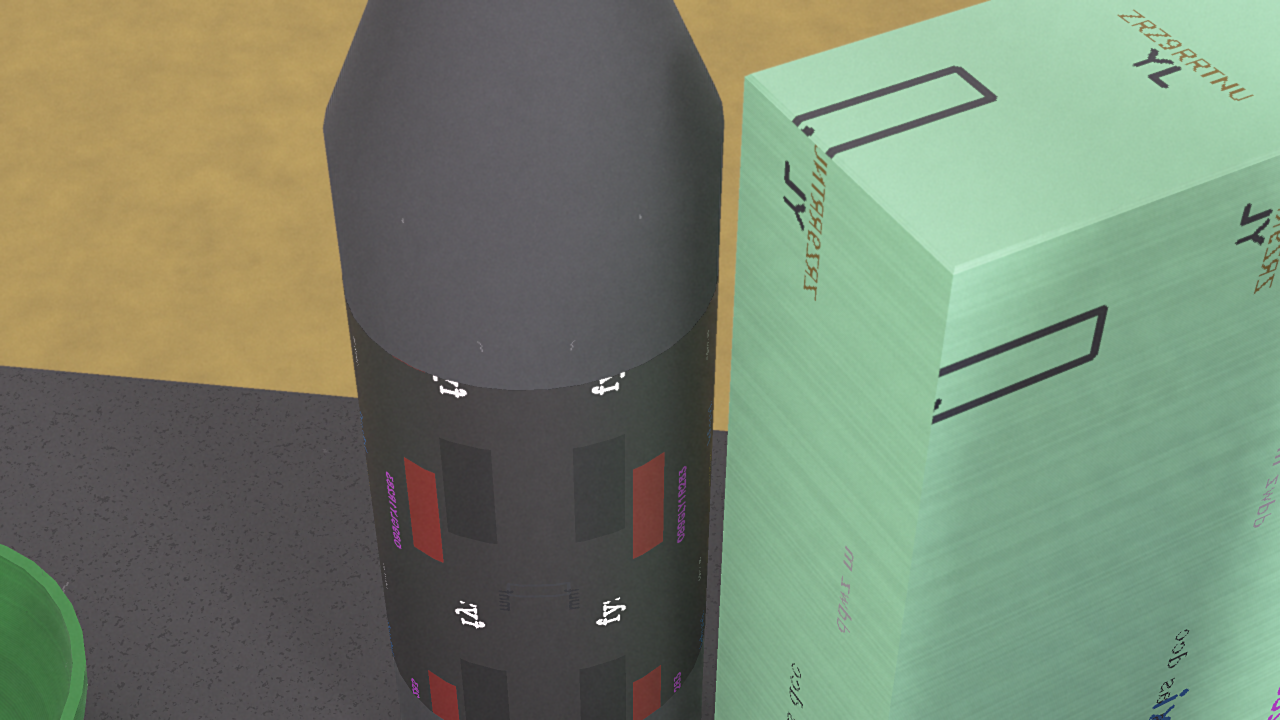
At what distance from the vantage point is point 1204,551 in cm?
37.1

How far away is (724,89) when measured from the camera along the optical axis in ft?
7.676

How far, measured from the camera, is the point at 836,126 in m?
0.305

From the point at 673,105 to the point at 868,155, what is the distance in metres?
0.050

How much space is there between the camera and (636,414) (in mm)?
367

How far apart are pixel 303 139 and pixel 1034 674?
1978 millimetres

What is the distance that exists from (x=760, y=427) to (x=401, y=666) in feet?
0.416

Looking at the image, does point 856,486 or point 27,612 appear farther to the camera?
point 27,612

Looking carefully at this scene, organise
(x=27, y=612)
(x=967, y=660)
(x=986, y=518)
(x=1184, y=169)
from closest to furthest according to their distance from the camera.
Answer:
(x=1184, y=169) → (x=986, y=518) → (x=967, y=660) → (x=27, y=612)

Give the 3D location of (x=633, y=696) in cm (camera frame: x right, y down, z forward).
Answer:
(-0.1, 7.6, 42.5)

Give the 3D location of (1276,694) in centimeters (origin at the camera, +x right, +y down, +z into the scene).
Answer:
(14.5, 7.6, 43.0)

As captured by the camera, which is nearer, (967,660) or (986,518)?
(986,518)

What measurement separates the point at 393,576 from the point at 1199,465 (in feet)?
0.569

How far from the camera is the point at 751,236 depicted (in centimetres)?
33.5

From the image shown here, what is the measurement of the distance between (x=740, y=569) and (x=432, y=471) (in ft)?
0.221

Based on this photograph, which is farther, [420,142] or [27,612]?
[27,612]

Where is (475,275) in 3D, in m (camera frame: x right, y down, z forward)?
(-0.029, -0.015, 0.336)

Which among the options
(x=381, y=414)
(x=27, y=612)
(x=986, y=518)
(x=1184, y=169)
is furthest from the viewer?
(x=27, y=612)

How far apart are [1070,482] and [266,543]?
0.881 feet

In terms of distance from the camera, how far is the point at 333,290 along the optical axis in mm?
2047

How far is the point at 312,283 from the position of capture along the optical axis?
2.056 m

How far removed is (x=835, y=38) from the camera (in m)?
2.428

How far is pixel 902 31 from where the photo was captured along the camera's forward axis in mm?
326
